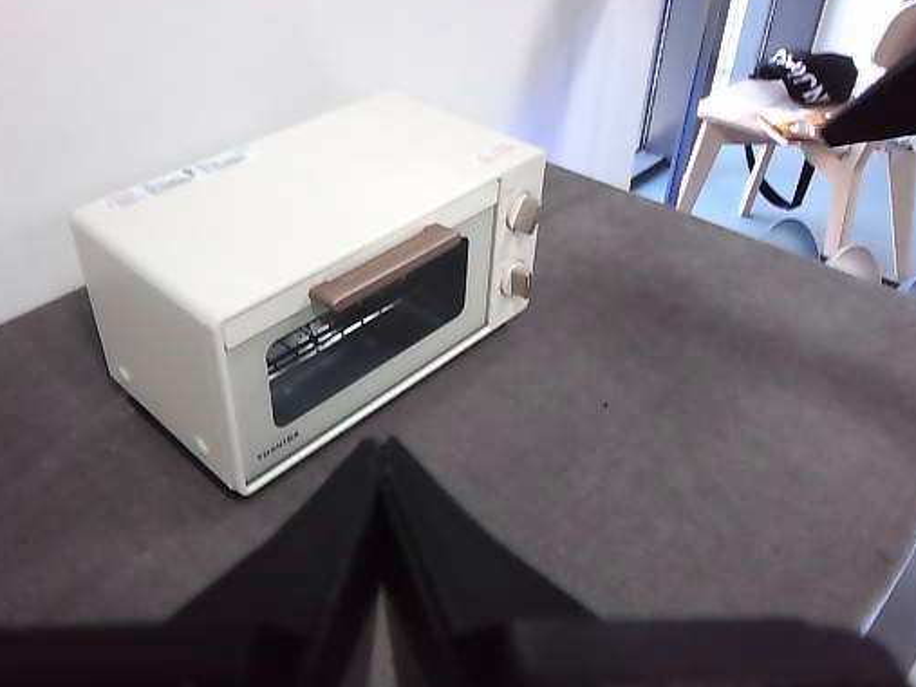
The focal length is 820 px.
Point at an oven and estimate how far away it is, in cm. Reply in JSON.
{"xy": [311, 272], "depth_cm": 58.1}
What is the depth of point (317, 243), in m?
0.606
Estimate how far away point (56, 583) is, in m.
0.611
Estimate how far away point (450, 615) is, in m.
0.079
